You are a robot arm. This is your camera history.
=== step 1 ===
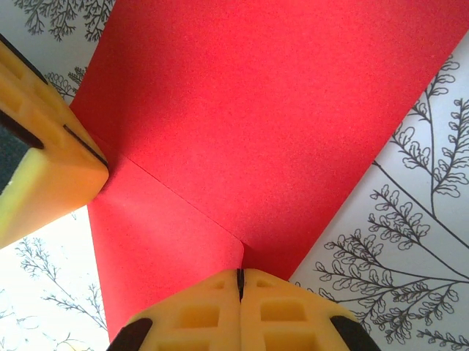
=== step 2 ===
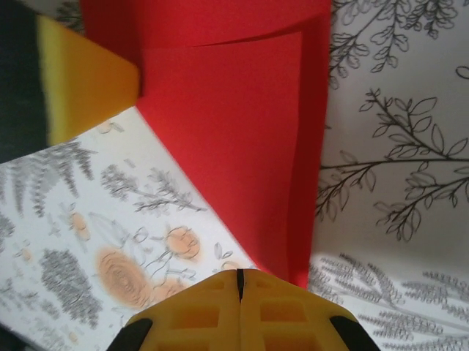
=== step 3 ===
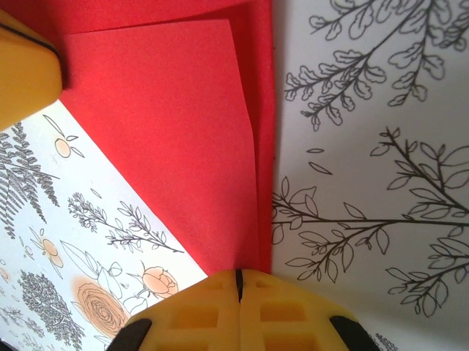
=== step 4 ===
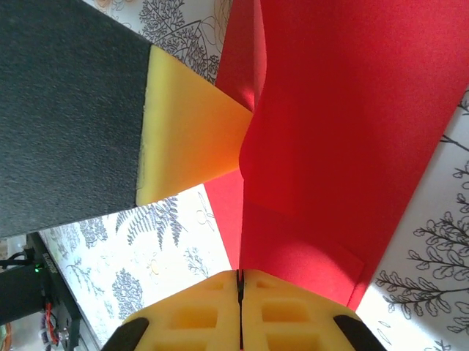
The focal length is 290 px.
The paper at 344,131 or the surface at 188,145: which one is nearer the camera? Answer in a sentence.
It's the surface at 188,145.
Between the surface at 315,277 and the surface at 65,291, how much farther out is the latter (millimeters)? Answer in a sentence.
That's about 233 mm.
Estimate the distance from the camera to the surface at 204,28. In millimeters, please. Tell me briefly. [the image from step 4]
Maybe 140 mm.
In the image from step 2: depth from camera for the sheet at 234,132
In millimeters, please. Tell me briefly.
Close to 101 mm.
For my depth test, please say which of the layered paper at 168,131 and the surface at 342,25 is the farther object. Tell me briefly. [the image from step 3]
Farther: the layered paper at 168,131
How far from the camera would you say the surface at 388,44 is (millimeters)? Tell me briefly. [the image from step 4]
About 84 mm from the camera.
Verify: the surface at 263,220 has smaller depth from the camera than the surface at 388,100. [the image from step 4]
No
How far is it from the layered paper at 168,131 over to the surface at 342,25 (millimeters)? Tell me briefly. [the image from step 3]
~51 mm
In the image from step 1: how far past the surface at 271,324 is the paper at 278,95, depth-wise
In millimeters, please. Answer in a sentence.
My estimate is 27 mm.
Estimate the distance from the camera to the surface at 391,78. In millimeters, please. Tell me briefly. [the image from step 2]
About 78 mm.
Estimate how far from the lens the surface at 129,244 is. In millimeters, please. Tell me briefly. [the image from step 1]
Around 103 mm.
